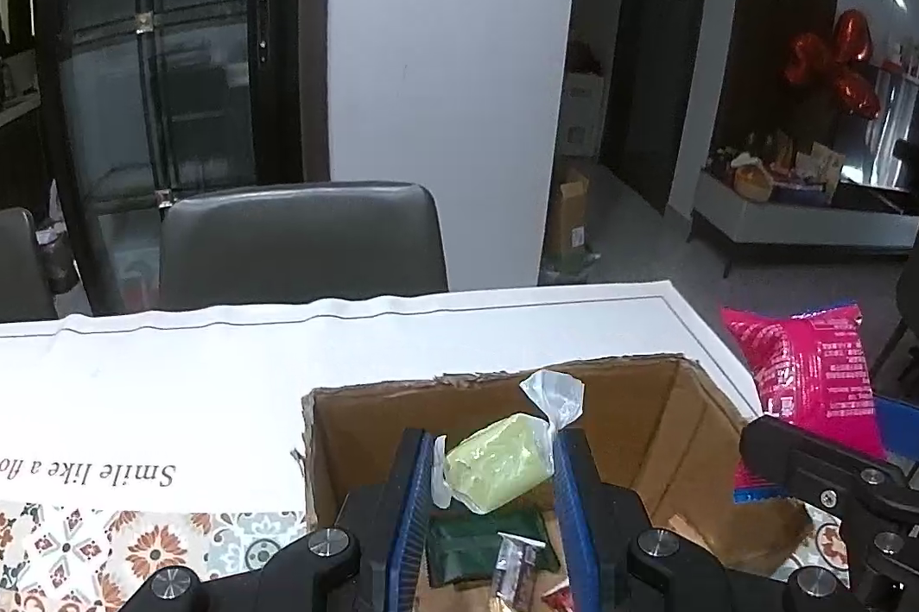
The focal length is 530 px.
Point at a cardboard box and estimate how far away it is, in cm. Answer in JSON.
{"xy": [573, 188], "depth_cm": 149.5}
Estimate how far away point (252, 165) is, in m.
1.32
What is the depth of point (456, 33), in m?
1.16
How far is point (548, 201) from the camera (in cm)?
149.5
